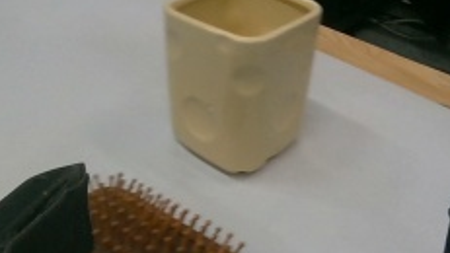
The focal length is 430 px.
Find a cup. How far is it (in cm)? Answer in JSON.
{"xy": [242, 24], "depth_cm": 31.9}
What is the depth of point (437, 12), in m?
1.630
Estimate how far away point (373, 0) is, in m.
1.719
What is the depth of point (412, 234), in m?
0.273
